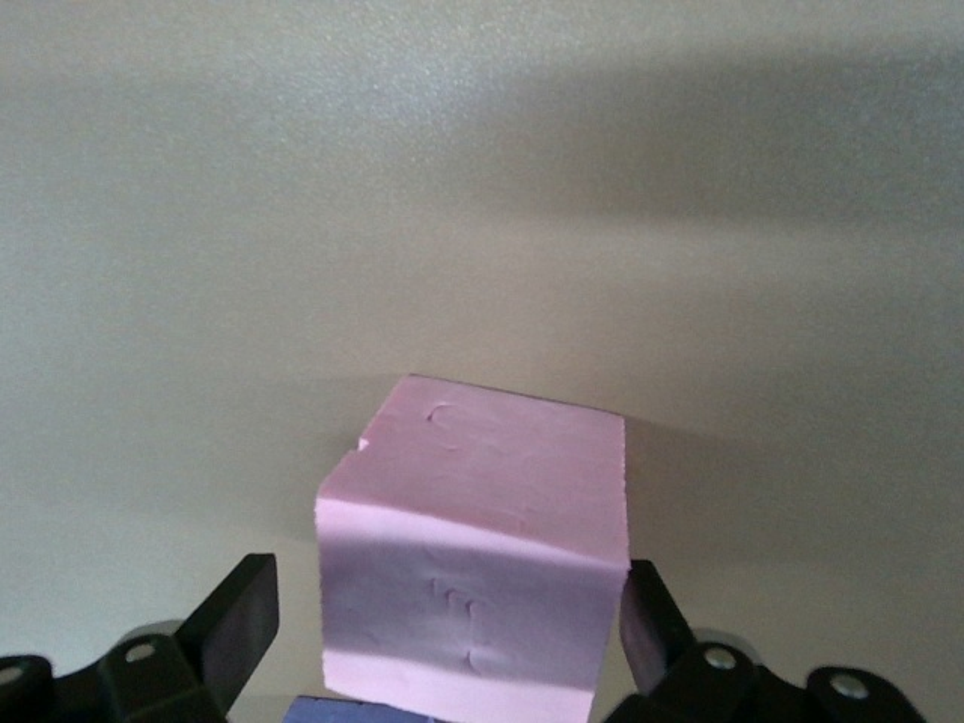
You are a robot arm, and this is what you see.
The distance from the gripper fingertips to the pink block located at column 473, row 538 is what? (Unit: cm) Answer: 6.2 cm in a straight line.
